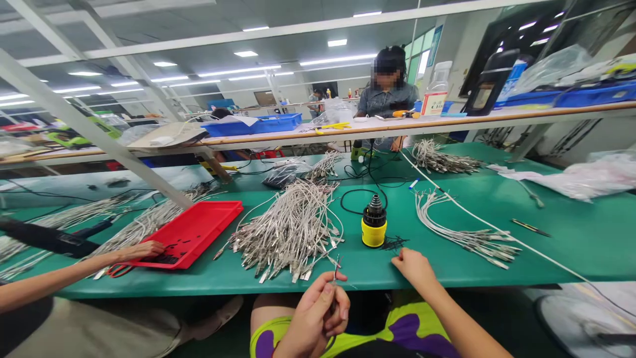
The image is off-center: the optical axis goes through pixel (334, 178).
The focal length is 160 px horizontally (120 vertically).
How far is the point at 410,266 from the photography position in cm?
40.3

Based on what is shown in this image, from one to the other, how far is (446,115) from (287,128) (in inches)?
23.78

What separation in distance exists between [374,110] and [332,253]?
4.112 ft

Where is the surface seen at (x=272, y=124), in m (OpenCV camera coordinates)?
(-0.238, -0.275, 0.600)

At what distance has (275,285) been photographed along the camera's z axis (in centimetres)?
46.0

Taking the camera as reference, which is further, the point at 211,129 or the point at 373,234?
the point at 211,129

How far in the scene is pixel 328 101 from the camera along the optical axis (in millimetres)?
604

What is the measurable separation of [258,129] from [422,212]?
2.701ft

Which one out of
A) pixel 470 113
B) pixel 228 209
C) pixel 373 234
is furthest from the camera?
pixel 228 209

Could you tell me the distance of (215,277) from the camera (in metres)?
0.51

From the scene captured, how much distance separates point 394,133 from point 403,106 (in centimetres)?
78.0

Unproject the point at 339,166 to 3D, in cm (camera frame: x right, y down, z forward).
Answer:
(4.3, -12.6, 116.0)

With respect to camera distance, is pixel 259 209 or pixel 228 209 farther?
pixel 259 209

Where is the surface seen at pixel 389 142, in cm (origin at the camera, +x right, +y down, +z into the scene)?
(47.7, -41.8, 135.3)

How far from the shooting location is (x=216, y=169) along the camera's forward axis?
1.03m

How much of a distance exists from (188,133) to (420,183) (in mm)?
1141

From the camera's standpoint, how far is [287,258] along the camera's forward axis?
1.677ft

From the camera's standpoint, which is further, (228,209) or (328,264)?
(228,209)

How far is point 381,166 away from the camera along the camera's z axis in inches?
42.07

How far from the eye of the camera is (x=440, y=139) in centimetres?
352.7

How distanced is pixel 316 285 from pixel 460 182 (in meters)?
0.95

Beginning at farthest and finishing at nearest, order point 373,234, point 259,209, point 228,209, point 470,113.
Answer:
point 259,209, point 228,209, point 470,113, point 373,234

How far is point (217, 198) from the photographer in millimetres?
961
